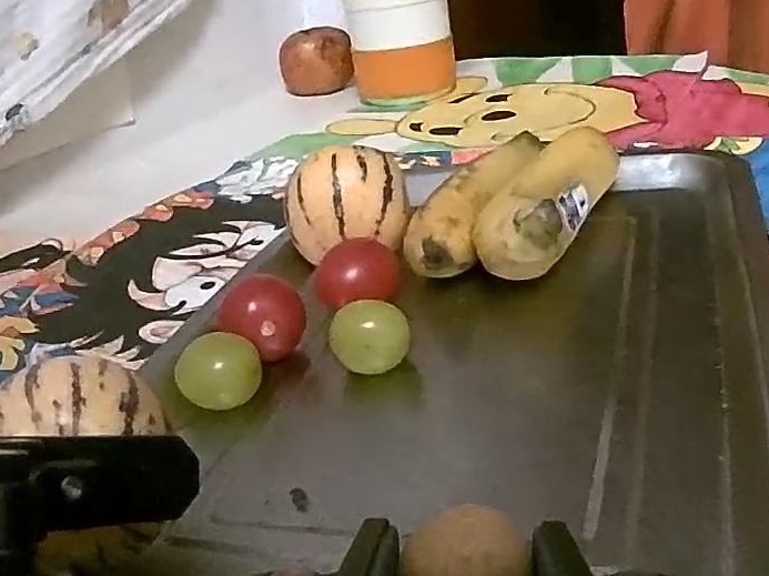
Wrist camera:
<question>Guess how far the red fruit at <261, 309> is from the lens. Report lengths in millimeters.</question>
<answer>approximately 270 mm</answer>
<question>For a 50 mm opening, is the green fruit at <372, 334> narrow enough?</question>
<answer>yes</answer>
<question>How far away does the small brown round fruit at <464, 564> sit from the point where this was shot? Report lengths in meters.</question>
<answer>approximately 0.130 m</answer>
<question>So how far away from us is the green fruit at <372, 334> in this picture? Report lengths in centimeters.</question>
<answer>approximately 25.8 cm</answer>
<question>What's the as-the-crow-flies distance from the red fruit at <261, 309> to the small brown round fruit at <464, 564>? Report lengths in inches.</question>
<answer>approximately 6.4 in</answer>
